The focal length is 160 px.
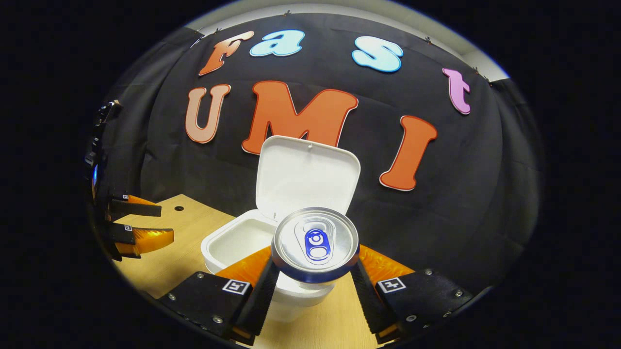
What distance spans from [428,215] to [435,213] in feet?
0.122

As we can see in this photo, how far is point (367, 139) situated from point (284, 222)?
0.438 meters

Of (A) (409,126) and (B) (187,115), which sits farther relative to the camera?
(B) (187,115)

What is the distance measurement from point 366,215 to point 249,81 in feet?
2.403

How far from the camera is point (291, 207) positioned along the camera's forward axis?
30.3cm

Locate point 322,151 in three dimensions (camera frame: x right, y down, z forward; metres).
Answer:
(0.020, -0.053, 0.260)

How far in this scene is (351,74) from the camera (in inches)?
15.23

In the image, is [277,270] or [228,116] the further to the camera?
[228,116]

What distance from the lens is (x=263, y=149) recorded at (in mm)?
288

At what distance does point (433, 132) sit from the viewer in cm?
39.2

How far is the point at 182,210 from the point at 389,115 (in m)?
0.991

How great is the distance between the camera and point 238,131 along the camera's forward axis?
50.4cm

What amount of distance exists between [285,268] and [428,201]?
0.622 meters

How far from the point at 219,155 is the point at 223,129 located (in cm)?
12.5

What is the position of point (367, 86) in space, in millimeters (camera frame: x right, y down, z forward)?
(182, -337, 394)

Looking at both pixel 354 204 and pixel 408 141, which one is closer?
pixel 408 141

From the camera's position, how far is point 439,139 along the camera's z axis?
0.396 metres

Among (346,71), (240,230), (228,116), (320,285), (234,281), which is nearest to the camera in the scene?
(234,281)

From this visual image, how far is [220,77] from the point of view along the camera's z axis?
432 millimetres

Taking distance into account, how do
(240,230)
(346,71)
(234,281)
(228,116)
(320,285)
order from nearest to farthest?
1. (234,281)
2. (320,285)
3. (240,230)
4. (346,71)
5. (228,116)

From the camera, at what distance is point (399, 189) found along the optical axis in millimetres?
490

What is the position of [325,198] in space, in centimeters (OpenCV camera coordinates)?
(2.7, 4.2, 27.8)

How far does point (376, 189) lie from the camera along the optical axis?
0.511 meters
